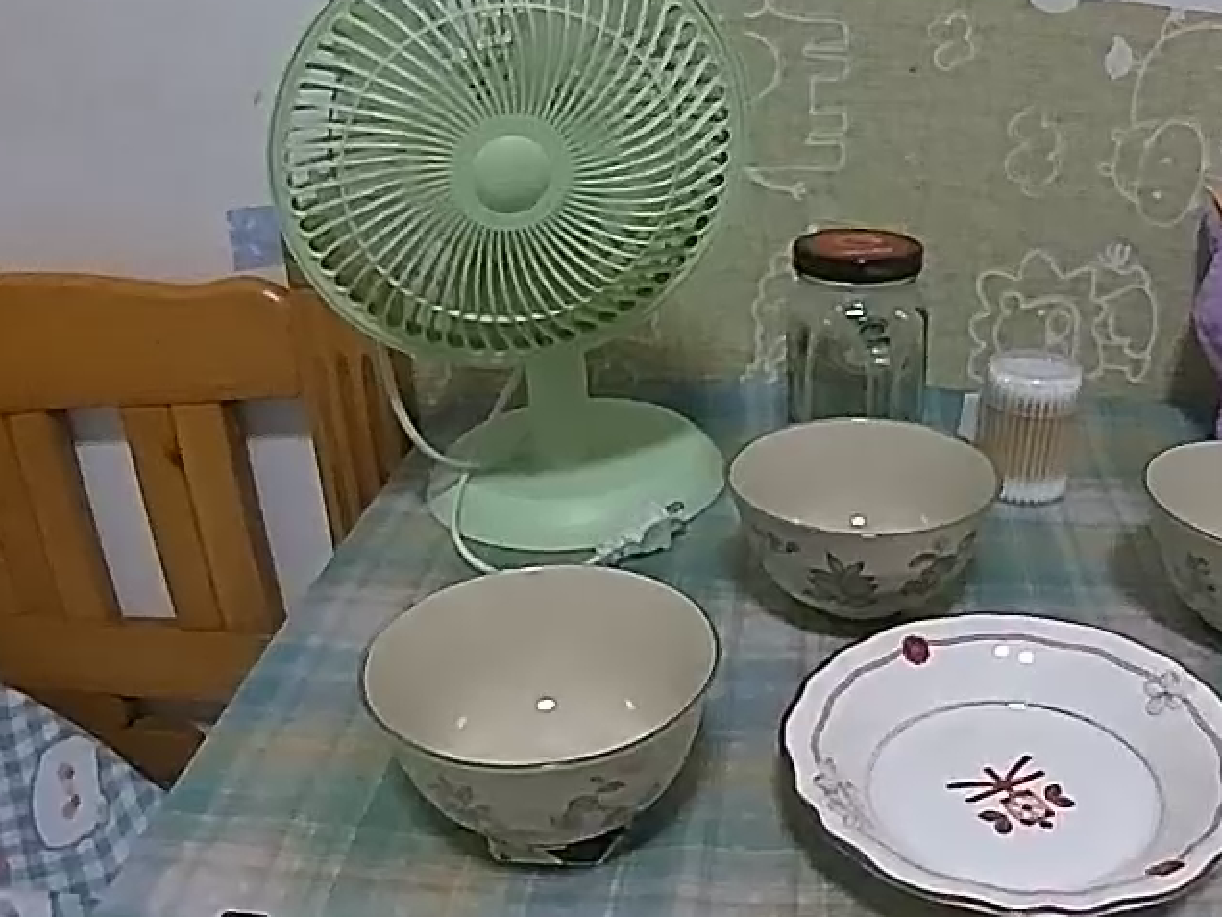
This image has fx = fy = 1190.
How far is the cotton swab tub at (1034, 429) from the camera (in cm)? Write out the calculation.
Real size ≈ 8.7 cm
Opposite edges: (1011, 502), (1034, 352)
Size in pixels = √((1034 - 1011)² + (502 - 352)²) = 152 px
Distance = focal length × real size / size in pixels = 1190 × 8.7 / 152 = 68.1 cm
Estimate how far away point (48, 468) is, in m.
0.805
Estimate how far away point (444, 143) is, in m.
0.473
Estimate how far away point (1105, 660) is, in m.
0.480
